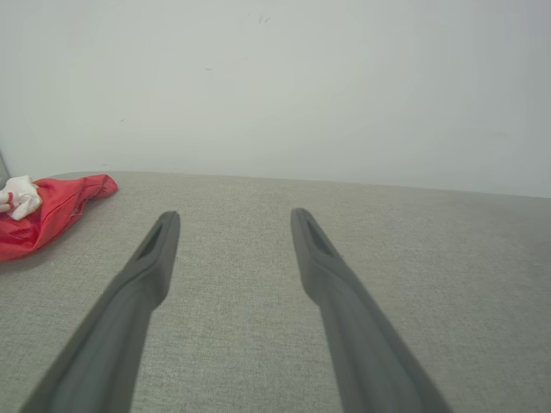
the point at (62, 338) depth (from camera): 8 inches
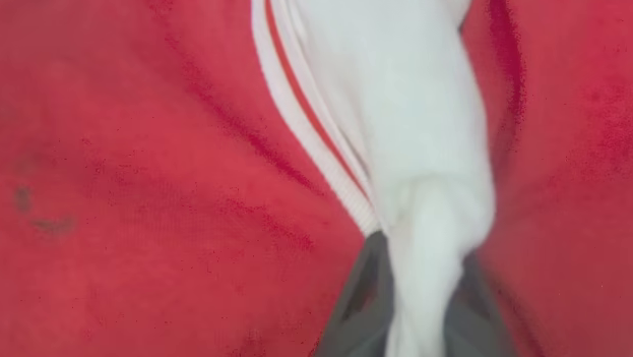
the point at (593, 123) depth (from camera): 5 inches
